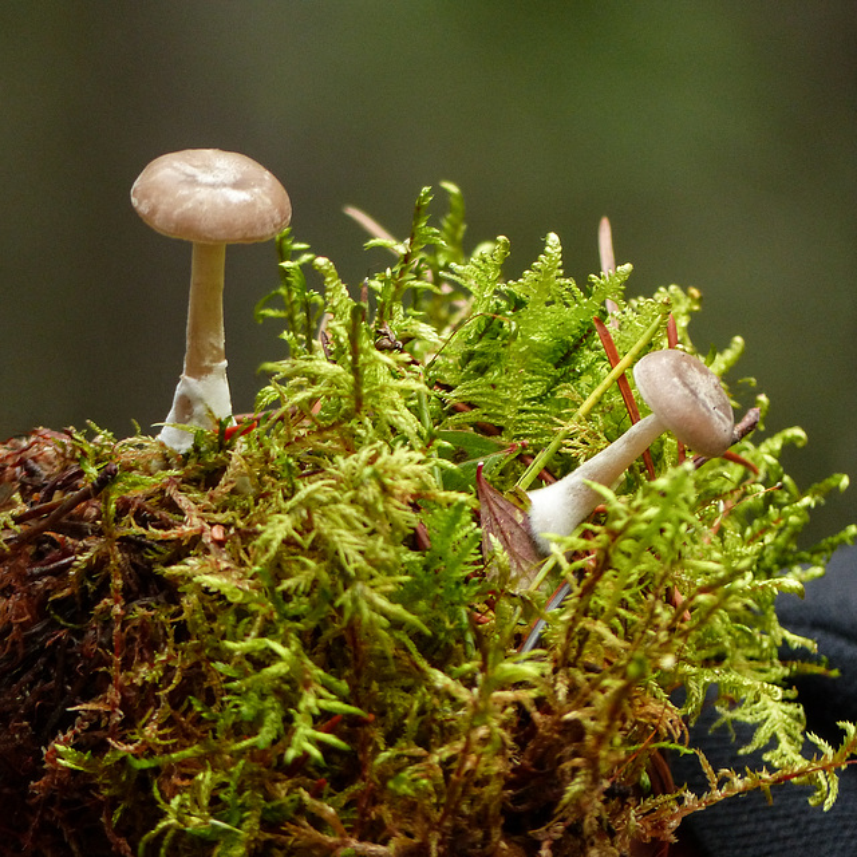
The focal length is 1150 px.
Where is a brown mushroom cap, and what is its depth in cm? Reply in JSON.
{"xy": [210, 197], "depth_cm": 12.2}
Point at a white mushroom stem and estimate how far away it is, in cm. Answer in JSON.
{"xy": [202, 352], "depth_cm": 13.8}
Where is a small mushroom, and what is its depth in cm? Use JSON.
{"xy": [212, 224], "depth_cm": 12.1}
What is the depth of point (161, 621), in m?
0.123
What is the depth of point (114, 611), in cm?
12.2
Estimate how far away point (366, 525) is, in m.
0.118
